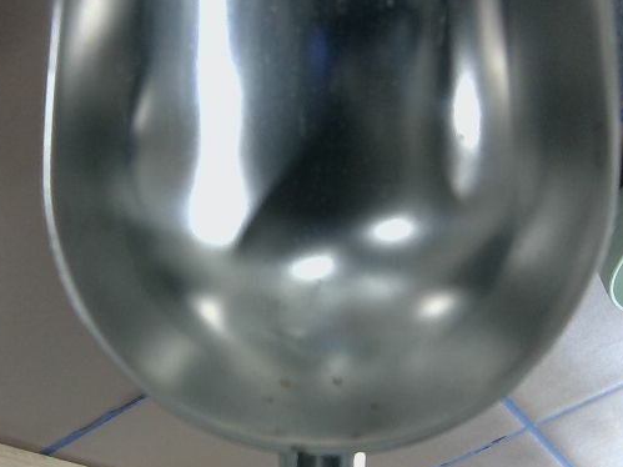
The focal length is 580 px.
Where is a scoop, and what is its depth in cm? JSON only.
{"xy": [331, 151], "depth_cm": 12.2}
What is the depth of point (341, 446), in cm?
10.8
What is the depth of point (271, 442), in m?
0.109
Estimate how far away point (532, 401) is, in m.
0.614
